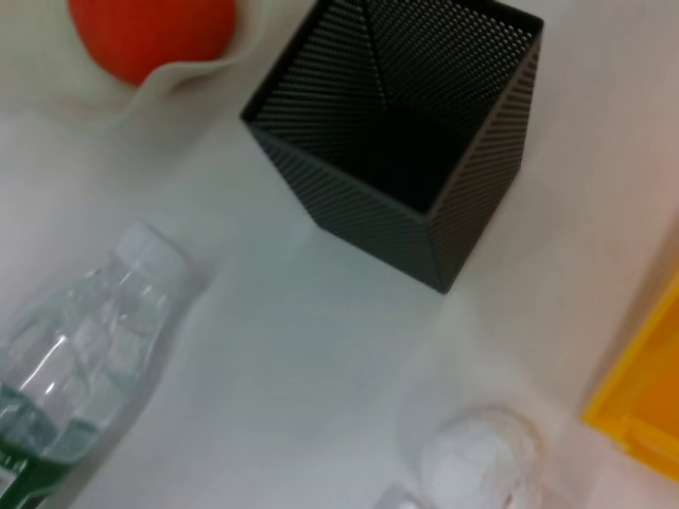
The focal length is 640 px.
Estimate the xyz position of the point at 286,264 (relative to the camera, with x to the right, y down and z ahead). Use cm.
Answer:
(-2.9, 0.4, 30.6)

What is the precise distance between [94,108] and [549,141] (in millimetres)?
231

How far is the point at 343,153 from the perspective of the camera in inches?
11.49

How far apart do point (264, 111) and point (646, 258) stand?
0.174 meters

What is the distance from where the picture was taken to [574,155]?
29.6 cm

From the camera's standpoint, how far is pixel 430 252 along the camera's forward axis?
0.221 metres

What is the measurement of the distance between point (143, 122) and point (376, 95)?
13.3 centimetres

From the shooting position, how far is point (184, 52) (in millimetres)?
313

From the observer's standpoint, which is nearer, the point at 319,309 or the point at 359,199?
the point at 359,199

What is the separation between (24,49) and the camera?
351 mm

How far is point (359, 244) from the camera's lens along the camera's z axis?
0.287 meters

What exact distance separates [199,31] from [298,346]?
0.159m

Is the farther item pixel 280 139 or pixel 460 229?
pixel 460 229

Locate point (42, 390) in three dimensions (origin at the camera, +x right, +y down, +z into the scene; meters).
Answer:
(-0.143, 0.063, 0.304)

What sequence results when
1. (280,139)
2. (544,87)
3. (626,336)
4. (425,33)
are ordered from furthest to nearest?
(544,87), (626,336), (425,33), (280,139)

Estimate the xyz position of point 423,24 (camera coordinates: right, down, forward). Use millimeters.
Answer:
(28, -83, 231)

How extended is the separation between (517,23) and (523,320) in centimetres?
12.8

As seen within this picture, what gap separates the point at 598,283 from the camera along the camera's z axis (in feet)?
0.908

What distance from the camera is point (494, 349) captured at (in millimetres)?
277

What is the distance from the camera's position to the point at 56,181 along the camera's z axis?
34.4 centimetres

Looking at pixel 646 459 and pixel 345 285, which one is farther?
pixel 345 285

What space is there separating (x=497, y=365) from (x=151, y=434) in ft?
0.518

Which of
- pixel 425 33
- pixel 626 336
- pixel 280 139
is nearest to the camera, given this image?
pixel 280 139
